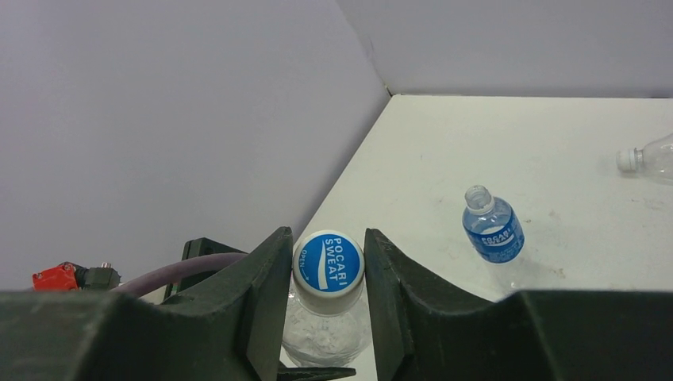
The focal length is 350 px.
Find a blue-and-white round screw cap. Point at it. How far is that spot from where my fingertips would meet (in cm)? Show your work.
Where the fingertips would meet: pixel (327, 232), depth ≈ 14.9 cm
Blue-and-white round screw cap: pixel (328, 262), depth ≈ 13.3 cm
Forward = object depth − fingertip depth = 13.3 − 14.9 = -1.6 cm
Right of the fingertips ≈ 0.1 cm
Down from the fingertips ≈ 1.0 cm
Total distance = √(forward² + right² + down²) = √((-1.6)² + 0.1² + 1.0²) = 1.9 cm
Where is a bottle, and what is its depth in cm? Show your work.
Pixel: (491, 225)
Edges: (476, 248), (520, 226)
Size in the image = √((520 − 476)² + (248 − 226)²) = 49 px
Actual size ≈ 5.9 cm
Distance from the camera = focal length × actual size / size in the image = 350 × 5.9 / 49 = 42.1 cm
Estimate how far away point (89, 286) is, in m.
0.190
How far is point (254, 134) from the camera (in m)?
0.706
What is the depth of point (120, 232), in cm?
56.8
